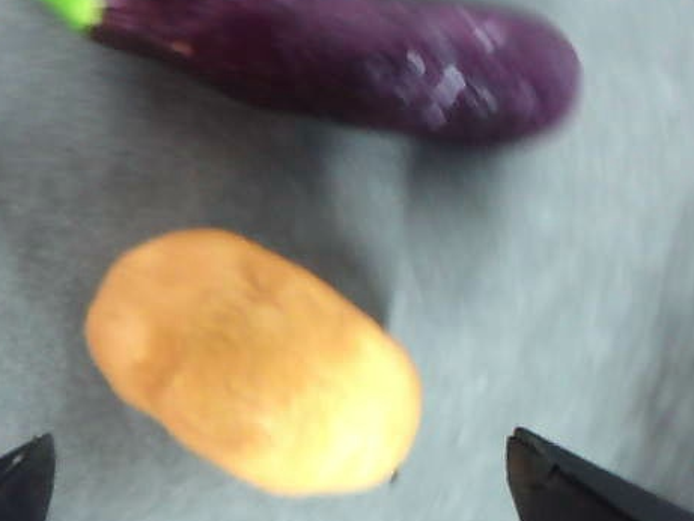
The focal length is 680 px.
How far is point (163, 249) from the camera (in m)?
0.17
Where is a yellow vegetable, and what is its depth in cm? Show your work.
Location: (276, 381)
Edge pixels: (110, 268), (401, 462)
Apparent size = sqrt((401 - 110)^2 + (462 - 268)^2) = 350 px
True size: about 9.2 cm
Depth = focal length * true size / apparent size = 680 * 9.2 / 350 = 17.9 cm
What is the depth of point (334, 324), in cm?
17.3
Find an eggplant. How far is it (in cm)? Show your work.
Location: (459, 73)
Edge pixels: (56, 10), (576, 90)
Apparent size = sqrt((576 - 56)^2 + (90 - 10)^2) = 526 px
True size: about 15.6 cm
Depth = focal length * true size / apparent size = 680 * 15.6 / 526 = 20.2 cm
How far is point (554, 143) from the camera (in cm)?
25.0
